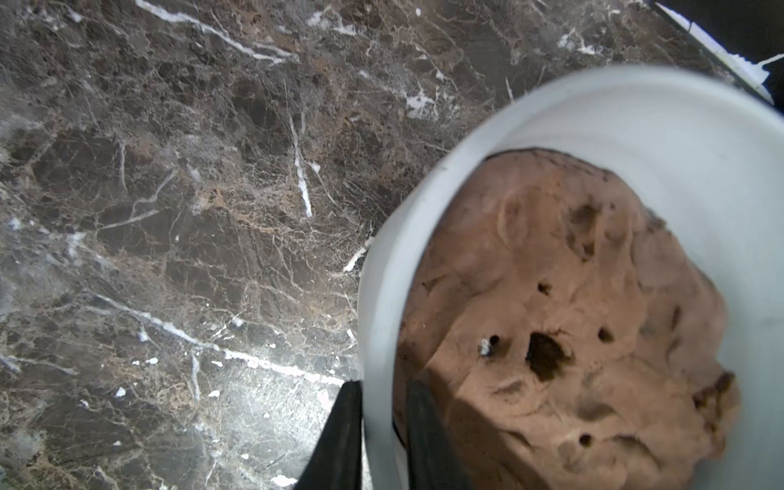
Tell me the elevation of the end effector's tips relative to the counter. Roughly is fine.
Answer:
148 mm
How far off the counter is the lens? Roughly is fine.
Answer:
244 mm
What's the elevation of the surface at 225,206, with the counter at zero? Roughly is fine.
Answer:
0 mm
